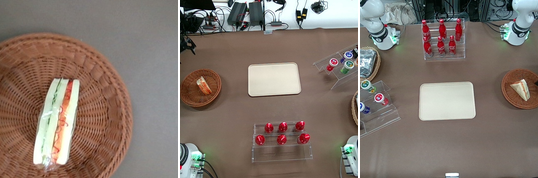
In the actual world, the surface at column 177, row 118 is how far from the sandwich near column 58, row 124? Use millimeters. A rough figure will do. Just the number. 234
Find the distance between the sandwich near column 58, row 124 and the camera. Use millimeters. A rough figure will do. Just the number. 352
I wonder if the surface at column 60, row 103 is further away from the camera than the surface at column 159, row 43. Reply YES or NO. NO
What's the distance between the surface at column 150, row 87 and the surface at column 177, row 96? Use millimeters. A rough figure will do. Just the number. 53
